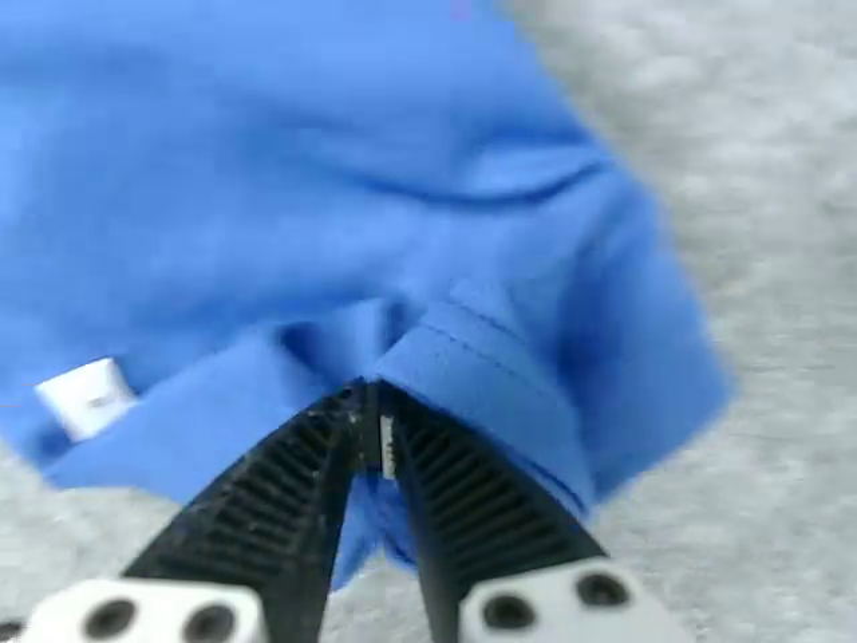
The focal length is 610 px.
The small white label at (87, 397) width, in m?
roughly 0.020 meters
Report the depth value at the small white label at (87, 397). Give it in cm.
roughly 15.0 centimeters
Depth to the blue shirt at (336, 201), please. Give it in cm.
roughly 13.7 centimeters
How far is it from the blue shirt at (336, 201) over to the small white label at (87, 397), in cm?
roughly 7.9 centimeters
